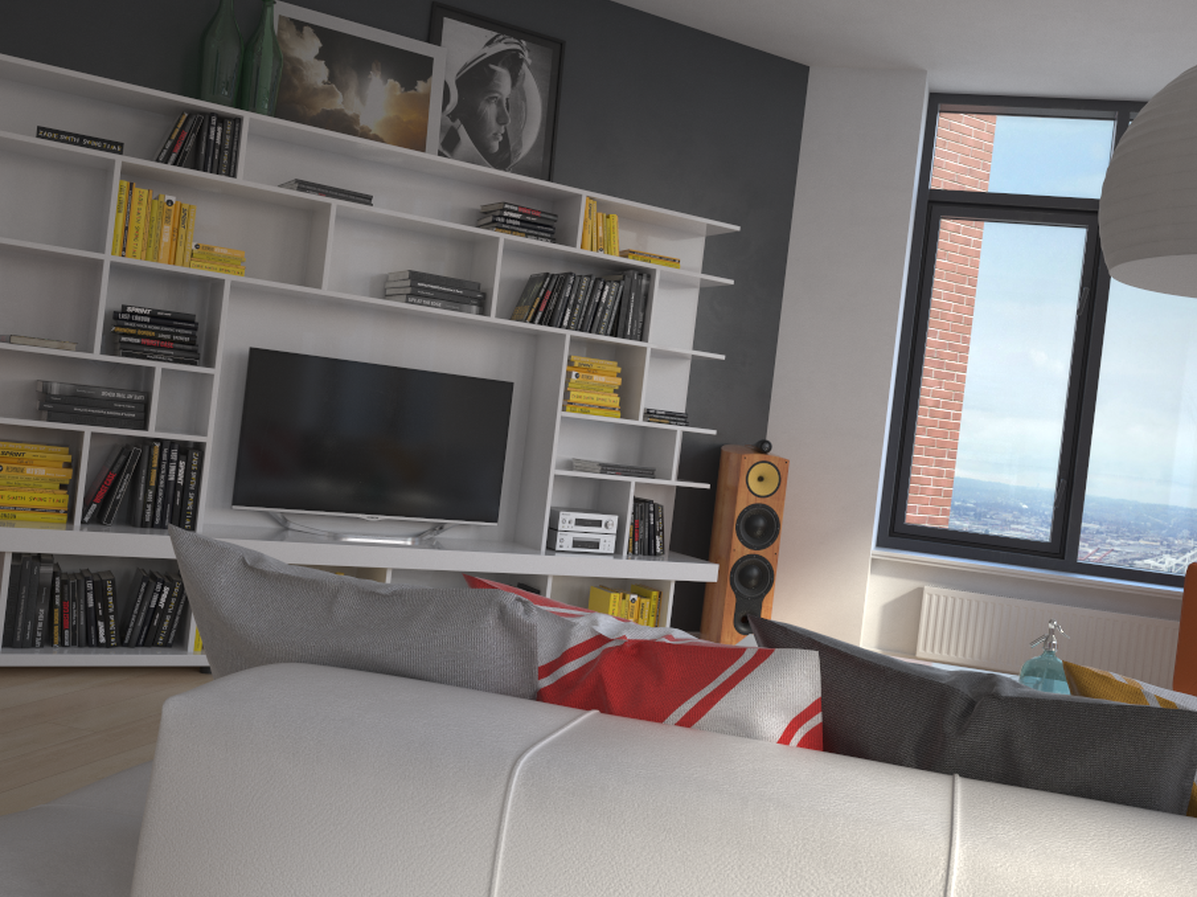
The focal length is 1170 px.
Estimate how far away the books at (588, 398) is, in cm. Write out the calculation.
Opposite edges: (563, 396), (619, 401)
True size ≈ 25.4 cm
Size in the image = √((619 − 563)² + (401 − 396)²) = 56 px
Distance from the camera = focal length × true size ÷ size in the image = 1170 × 25.4 ÷ 56 = 530.7 cm
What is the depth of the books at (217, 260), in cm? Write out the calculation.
Opposite edges: (190, 252), (243, 264)
True size ≈ 20.2 cm
Size in the image = √((243 − 190)² + (264 − 252)²) = 54 px
Distance from the camera = focal length × true size ÷ size in the image = 1170 × 20.2 ÷ 54 = 437.7 cm
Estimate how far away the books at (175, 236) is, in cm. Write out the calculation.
Opposite edges: (178, 200), (173, 264)
True size ≈ 23.5 cm
Size in the image = √((178 − 173)² + (264 − 200)²) = 64 px
Distance from the camera = focal length × true size ÷ size in the image = 1170 × 23.5 ÷ 64 = 429.6 cm
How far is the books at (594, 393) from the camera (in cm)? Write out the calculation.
Opposite edges: (565, 391), (618, 394)
True size ≈ 24.1 cm
Size in the image = √((618 − 565)² + (394 − 391)²) = 53 px
Distance from the camera = focal length × true size ÷ size in the image = 1170 × 24.1 ÷ 53 = 532.0 cm
